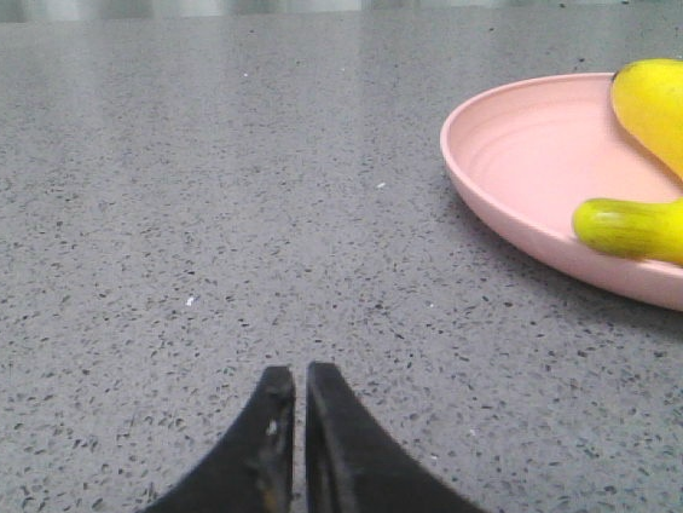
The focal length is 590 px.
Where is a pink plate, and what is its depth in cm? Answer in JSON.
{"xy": [514, 159], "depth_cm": 29.5}
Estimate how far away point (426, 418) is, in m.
0.171
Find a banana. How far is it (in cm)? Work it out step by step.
Position in the image: (635, 223)
Endpoints: (627, 201), (627, 258)
Span in the image = 258 - 201 = 57 px
True span ~ 1.8 cm
Depth = focal length * true span / span in the image = 590 * 1.8 / 57 = 18.6 cm
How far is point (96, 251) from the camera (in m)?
0.247
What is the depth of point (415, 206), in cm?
27.2
